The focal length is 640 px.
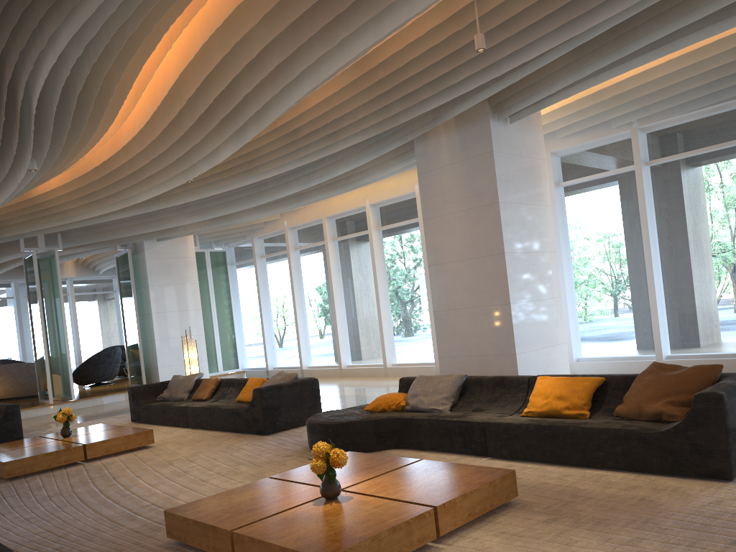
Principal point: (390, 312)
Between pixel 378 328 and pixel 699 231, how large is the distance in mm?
6517

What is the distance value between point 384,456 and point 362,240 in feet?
29.1

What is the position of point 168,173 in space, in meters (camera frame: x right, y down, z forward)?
(-3.19, -2.00, 9.17)

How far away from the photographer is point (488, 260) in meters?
7.97

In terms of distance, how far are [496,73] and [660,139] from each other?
387 cm

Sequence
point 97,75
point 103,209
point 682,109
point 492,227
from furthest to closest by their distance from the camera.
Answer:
point 103,209 → point 682,109 → point 492,227 → point 97,75

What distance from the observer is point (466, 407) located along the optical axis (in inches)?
240

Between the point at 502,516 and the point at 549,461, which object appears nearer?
the point at 502,516

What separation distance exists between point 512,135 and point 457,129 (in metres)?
0.70

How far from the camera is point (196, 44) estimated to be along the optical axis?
19.4 ft

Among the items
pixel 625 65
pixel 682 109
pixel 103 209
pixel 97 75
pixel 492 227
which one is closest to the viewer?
pixel 97 75

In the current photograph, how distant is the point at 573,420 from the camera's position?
16.4ft

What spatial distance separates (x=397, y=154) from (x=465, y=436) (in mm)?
5463

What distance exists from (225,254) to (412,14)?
12593mm

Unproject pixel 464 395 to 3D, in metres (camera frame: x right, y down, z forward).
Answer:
(0.73, 0.82, 6.28)

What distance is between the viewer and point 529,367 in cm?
798

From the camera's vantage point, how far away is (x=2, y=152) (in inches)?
318

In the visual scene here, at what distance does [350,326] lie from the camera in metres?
13.8

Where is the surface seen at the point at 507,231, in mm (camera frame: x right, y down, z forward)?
(1443, -1008, 7860)

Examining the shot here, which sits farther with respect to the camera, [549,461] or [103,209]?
[103,209]

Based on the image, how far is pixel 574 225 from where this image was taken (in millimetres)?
9992

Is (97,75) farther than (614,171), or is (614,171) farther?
(614,171)

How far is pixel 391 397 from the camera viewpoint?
6.47 meters
